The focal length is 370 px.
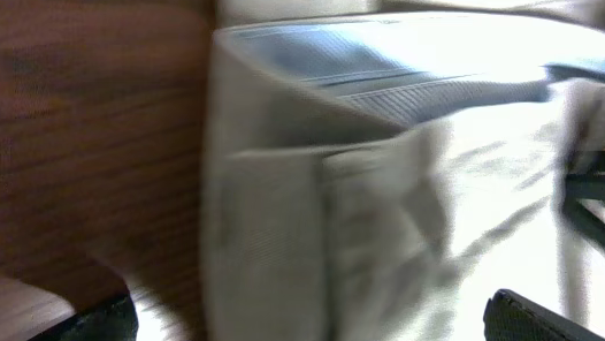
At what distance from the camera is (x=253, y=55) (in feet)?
0.350

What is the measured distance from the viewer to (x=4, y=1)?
0.079 metres

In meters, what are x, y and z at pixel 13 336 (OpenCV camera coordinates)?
(-0.067, 0.038, 0.086)

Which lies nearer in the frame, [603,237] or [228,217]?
[228,217]

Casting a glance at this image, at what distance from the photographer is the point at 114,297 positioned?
92 mm

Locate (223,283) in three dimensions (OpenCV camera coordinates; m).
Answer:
(-0.023, 0.033, 0.109)

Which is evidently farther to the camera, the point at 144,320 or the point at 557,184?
the point at 557,184

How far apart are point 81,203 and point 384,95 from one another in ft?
0.318

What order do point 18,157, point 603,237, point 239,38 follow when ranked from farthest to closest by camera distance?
point 603,237 > point 239,38 > point 18,157

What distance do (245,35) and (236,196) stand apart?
0.045 m

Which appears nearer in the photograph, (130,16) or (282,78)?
(130,16)

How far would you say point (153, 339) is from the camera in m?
0.102

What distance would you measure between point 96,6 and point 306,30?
0.056 meters

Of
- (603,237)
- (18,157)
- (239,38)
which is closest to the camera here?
(18,157)

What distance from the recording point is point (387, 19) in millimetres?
128

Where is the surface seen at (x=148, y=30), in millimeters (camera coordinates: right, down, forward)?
(-38, -34, 93)

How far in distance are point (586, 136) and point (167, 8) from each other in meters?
0.203

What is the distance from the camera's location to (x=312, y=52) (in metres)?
0.116

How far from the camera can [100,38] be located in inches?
3.46

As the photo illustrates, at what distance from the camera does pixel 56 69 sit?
3.32 inches

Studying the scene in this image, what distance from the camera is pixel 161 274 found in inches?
3.98

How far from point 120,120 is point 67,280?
0.133ft
